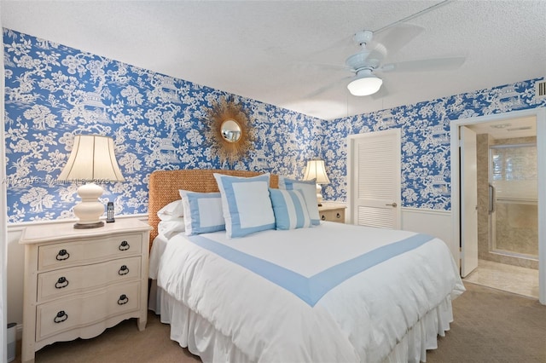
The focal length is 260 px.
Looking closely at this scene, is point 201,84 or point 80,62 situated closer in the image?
point 80,62

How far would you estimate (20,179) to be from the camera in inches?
77.7

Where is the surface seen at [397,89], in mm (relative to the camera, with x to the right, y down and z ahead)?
(1456, -1076, 3055)

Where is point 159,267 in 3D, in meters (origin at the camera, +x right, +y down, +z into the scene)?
(-0.92, 0.70, 2.11)

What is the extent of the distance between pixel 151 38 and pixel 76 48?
0.73 metres

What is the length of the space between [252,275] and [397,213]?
9.94 feet

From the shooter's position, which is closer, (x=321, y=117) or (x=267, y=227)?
(x=267, y=227)

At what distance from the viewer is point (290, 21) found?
69.9 inches

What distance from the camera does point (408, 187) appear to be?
11.9ft

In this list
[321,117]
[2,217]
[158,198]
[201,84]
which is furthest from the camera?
[321,117]

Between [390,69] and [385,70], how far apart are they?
1.5 inches

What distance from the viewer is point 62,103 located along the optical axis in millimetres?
2131

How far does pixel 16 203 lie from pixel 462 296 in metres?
4.19

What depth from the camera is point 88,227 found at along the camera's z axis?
1.96 meters

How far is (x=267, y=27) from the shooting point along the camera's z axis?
1839mm

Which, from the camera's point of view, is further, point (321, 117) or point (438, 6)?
point (321, 117)

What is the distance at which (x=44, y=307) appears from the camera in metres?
1.68

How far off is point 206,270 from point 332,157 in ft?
11.0

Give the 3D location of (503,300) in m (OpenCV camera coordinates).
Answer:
(2.40, 1.24, 2.71)

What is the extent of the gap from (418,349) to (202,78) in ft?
9.71

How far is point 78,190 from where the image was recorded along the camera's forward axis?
2.00 m

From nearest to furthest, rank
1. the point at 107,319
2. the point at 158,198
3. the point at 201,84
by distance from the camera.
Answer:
the point at 107,319 < the point at 158,198 < the point at 201,84

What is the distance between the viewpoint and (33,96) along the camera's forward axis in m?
2.02
